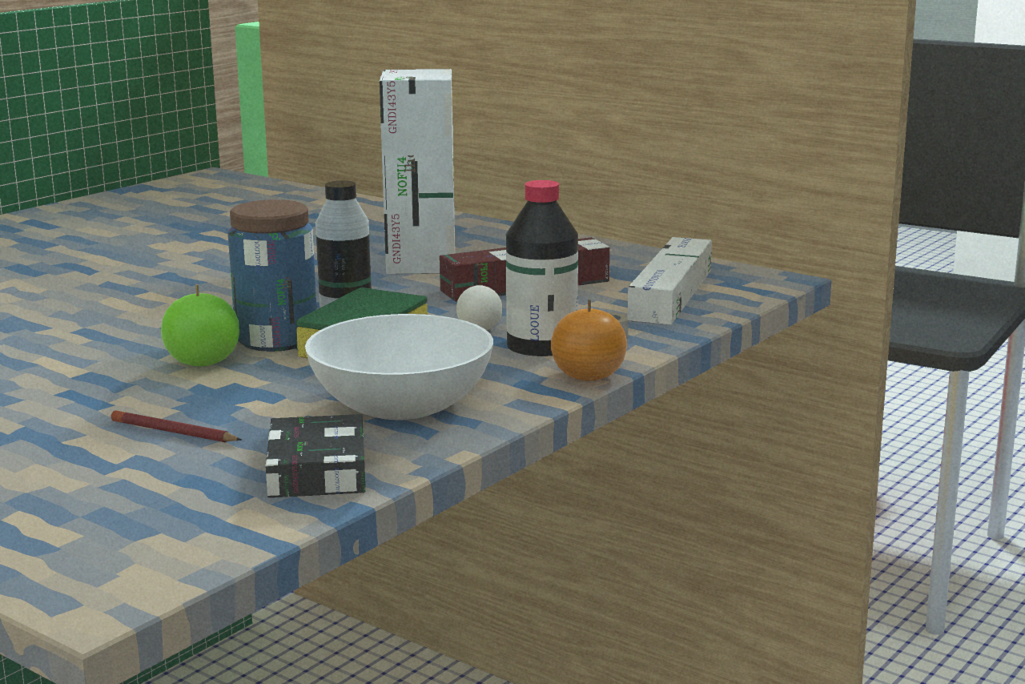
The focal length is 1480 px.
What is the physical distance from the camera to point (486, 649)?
2183 millimetres

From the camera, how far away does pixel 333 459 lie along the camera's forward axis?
3.404 ft

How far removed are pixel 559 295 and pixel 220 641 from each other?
1205 millimetres

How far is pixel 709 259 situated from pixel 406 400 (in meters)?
0.53

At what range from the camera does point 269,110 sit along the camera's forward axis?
216.8cm

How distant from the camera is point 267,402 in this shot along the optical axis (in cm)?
121.5

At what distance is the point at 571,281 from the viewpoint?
1309 millimetres

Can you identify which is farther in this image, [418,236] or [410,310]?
[418,236]

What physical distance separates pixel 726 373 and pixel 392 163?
0.52 meters

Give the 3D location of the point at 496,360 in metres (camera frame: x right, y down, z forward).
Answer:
(-0.014, 0.016, 1.310)

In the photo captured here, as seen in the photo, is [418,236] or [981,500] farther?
[981,500]

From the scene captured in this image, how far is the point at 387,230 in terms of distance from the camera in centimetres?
155.4

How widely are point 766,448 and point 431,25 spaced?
2.292 ft

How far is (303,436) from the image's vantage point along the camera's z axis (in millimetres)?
1077

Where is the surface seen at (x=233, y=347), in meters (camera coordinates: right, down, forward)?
(-0.243, 0.005, 1.294)

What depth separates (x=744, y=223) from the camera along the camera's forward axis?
172.7 centimetres

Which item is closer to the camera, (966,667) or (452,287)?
(452,287)
